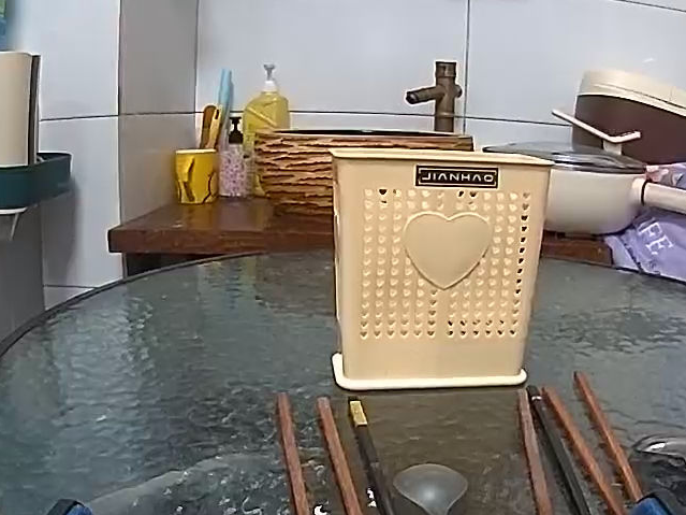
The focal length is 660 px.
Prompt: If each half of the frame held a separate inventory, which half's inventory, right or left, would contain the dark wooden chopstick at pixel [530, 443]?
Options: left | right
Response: right

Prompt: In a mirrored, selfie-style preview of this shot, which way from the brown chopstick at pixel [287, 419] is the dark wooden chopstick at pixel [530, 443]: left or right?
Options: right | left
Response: left

